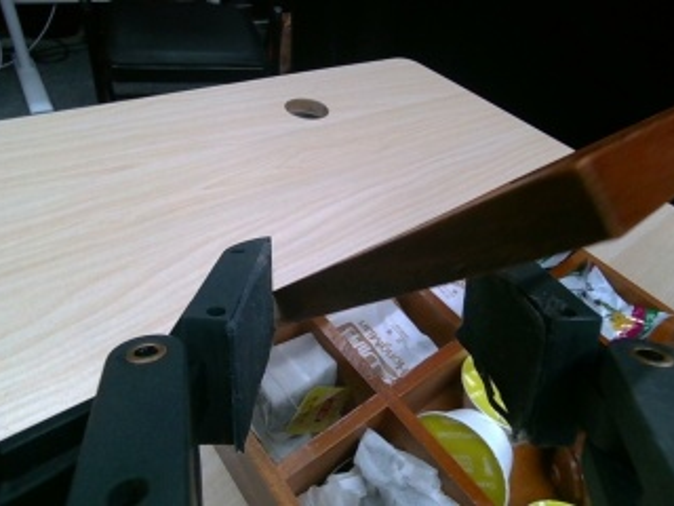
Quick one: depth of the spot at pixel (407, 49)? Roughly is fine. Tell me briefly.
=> Roughly 1326 millimeters.
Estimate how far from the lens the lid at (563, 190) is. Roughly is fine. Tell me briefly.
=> Approximately 45 millimeters.
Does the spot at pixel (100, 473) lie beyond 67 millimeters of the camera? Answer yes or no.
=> No.
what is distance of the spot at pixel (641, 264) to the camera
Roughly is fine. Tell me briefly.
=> 401 millimeters or so.
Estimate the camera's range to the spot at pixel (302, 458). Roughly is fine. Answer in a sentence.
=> The camera is 181 millimeters from the spot at pixel (302, 458).
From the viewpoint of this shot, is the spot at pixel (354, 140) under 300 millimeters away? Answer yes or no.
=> No.
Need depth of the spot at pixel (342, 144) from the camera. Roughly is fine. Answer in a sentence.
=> It's about 467 millimeters away.
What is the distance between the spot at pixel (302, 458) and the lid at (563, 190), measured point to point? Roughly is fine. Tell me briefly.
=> Looks like 166 millimeters.
